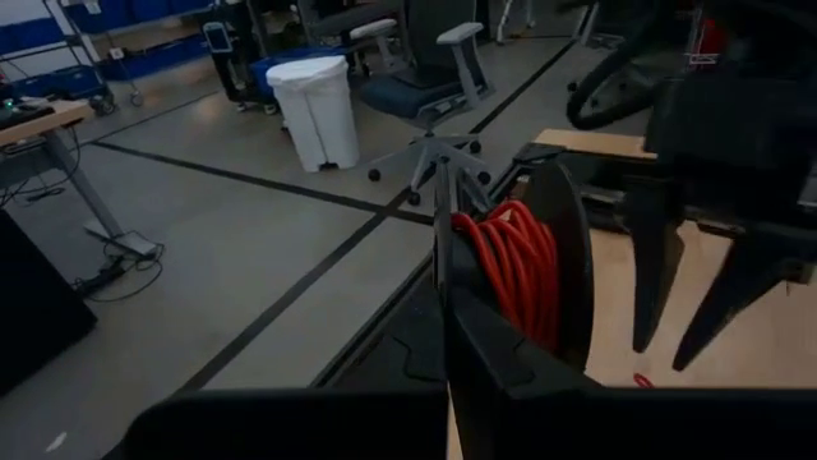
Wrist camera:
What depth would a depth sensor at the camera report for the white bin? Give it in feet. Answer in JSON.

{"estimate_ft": 7.2}

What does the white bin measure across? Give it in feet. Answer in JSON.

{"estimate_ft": 1.2}

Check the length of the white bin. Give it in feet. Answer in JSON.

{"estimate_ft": 2.0}

